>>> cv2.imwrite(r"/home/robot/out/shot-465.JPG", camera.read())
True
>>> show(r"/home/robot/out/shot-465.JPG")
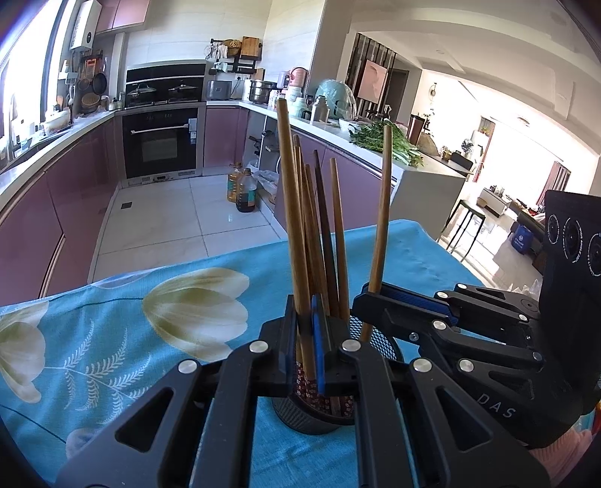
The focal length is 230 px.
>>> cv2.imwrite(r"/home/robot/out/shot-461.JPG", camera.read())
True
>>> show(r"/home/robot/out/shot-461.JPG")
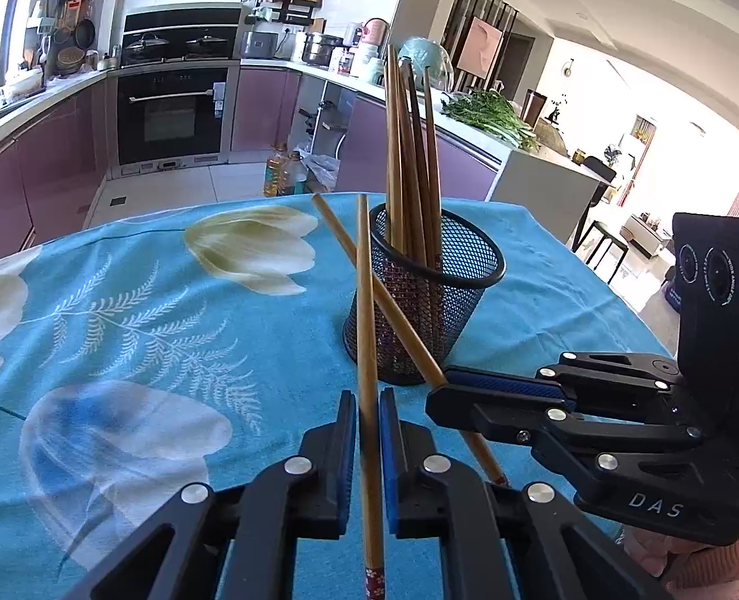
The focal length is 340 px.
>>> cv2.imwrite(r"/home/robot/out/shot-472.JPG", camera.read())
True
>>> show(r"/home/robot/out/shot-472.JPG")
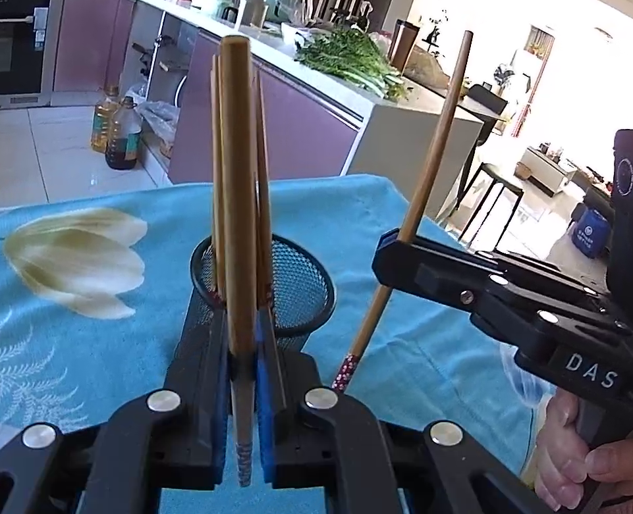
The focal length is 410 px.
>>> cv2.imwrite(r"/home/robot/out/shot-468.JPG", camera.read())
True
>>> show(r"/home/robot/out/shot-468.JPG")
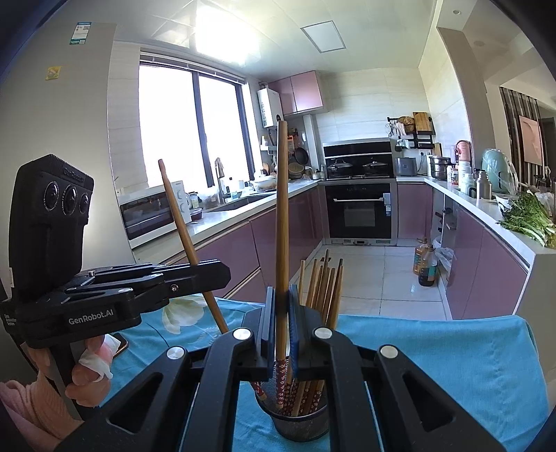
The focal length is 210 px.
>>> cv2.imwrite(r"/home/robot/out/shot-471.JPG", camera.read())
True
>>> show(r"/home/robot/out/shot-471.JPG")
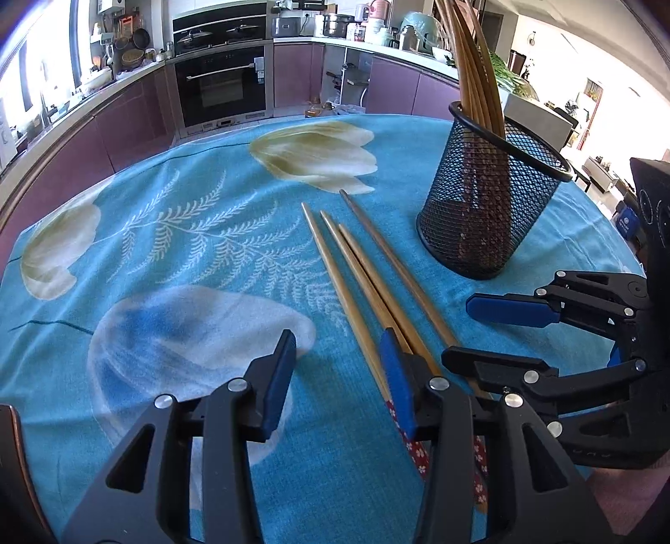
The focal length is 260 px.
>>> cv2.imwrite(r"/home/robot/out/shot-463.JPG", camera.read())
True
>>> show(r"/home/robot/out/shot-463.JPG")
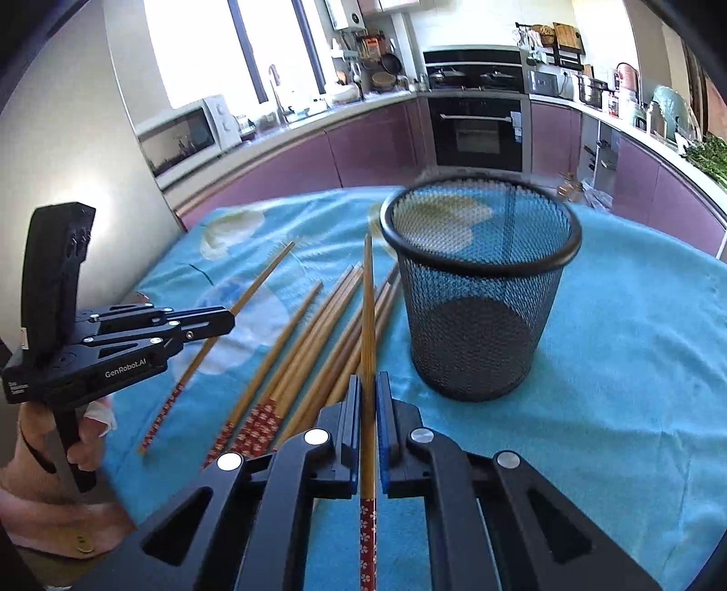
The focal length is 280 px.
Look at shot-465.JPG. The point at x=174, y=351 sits 19.0 cm from the camera.
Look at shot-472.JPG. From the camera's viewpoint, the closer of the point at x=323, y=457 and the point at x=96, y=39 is the point at x=323, y=457.
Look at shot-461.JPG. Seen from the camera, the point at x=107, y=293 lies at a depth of 20.3 cm.
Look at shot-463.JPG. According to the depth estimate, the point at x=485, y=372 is 12.6 cm from the camera.
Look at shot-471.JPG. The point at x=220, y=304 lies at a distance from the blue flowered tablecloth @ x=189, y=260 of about 4.3 cm.
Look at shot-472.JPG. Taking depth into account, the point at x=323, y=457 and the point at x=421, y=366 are 31.2 cm apart.
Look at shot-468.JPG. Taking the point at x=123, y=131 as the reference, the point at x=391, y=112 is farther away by 116.3 cm.
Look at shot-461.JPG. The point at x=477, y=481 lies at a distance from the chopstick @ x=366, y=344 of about 6.6 cm.
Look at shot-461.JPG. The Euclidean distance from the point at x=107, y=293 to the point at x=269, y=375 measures 14.9 cm.
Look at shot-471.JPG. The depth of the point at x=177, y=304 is 13.0 cm.
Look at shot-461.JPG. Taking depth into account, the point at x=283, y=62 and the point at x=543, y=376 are 240.1 cm apart.
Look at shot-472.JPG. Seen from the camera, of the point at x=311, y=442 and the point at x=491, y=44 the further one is the point at x=491, y=44.
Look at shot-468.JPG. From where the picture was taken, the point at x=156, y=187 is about 87.6 cm away.
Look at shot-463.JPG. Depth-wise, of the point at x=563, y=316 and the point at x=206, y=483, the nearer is the point at x=206, y=483.
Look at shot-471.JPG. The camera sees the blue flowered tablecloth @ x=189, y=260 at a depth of 14.9 cm.
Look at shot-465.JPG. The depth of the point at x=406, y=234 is 45.6 cm.
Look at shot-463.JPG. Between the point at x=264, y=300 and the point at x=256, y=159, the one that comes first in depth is the point at x=264, y=300.
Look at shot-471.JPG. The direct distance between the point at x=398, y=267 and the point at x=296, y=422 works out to 10.8 cm.
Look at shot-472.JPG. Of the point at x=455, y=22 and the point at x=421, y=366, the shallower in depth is the point at x=421, y=366.
